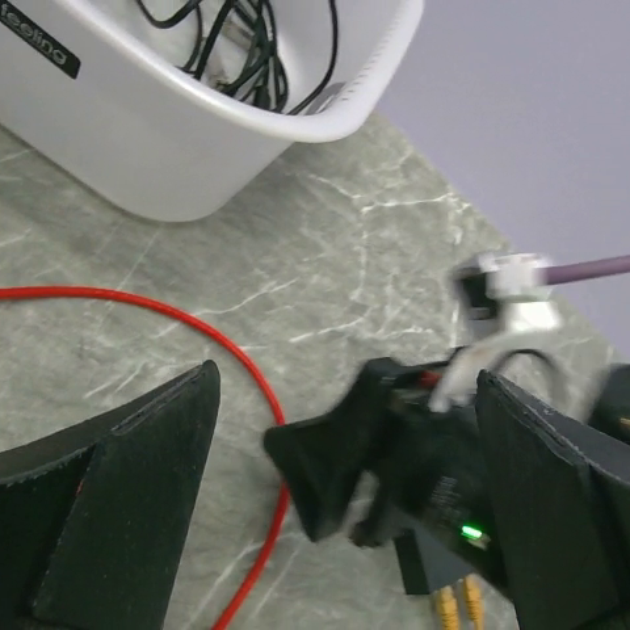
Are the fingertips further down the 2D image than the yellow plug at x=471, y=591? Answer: no
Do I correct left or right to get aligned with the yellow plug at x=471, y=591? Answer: right
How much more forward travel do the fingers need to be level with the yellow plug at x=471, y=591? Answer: about 0.9 cm
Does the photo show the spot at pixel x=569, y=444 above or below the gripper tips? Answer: below
